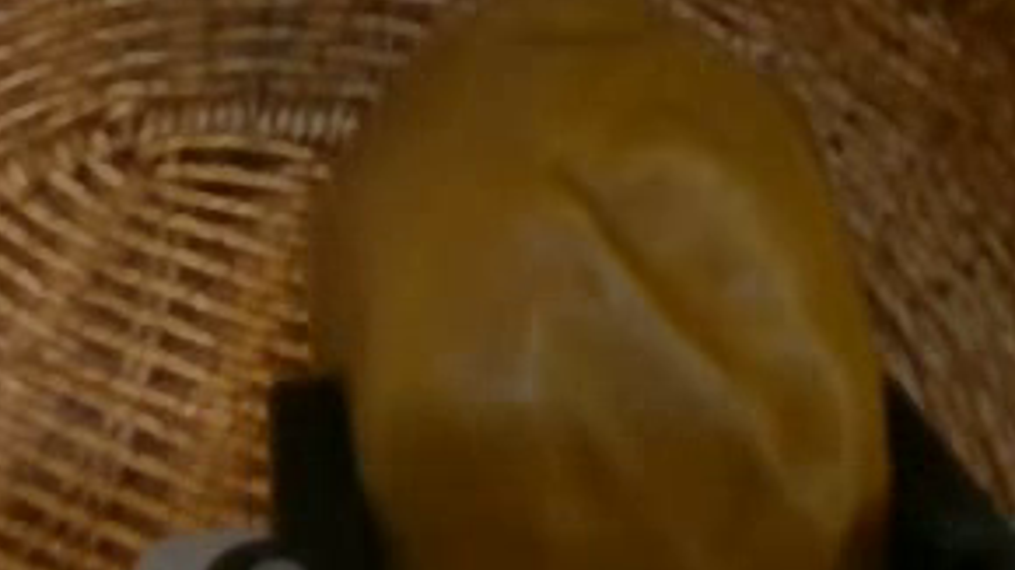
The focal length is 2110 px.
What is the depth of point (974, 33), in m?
0.248
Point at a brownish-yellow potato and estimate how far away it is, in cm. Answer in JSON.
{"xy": [589, 305], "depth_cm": 15.2}
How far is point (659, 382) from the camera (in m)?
0.150
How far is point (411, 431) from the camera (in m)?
0.155
